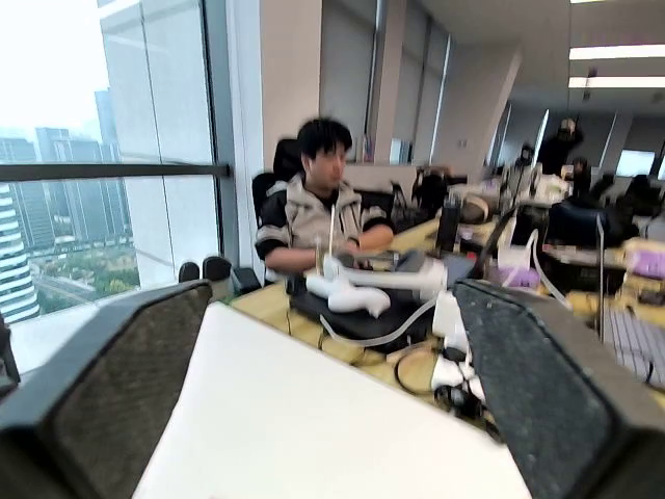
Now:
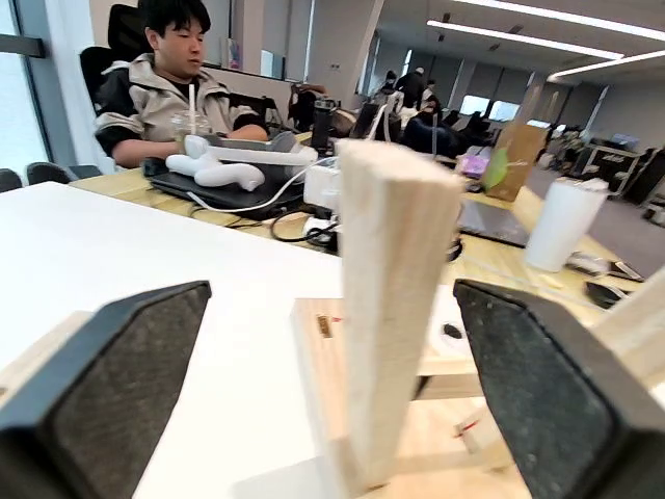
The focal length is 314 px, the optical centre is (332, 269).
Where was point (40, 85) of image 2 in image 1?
[222, 197]
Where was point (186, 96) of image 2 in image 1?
[327, 210]
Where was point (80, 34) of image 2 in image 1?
[254, 159]
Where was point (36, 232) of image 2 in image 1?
[201, 367]
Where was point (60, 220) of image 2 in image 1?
[219, 352]
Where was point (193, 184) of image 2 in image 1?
[326, 308]
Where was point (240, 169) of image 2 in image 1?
[368, 295]
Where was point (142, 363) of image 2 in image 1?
on the gripper
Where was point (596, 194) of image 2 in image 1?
out of view
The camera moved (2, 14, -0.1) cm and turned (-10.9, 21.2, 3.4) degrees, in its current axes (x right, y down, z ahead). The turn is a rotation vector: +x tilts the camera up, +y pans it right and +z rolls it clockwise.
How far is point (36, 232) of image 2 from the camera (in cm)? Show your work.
Match in image 1: (201, 367)
Lens distortion: small
Corrected for the turn = (201, 367) rotated by (10.9, -21.2, -3.4) degrees = (49, 334)
Shift in y = 334 - 232 = 102 px
Pixels from centre = 334 - 269 = 65 px
Depth = (focal length * move down - pixels from centre * move ahead) / shift = (314 * 14 - 65 * (-0.1)) / 102 = (4396 - (-6.5)) / 102 = 4402.5 / 102 = 43.2 cm
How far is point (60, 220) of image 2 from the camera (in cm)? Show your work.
Match in image 1: (219, 352)
Lens distortion: small
Corrected for the turn = (219, 352) rotated by (10.9, -21.2, -3.4) degrees = (72, 313)
Shift in y = 313 - 220 = 93 px
Pixels from centre = 313 - 269 = 44 px
Depth = (focal length * move down - pixels from centre * move ahead) / shift = (314 * 14 - 44 * (-0.1)) / 93 = (4396 - (-4.4)) / 93 = 4400.4 / 93 = 47.3 cm
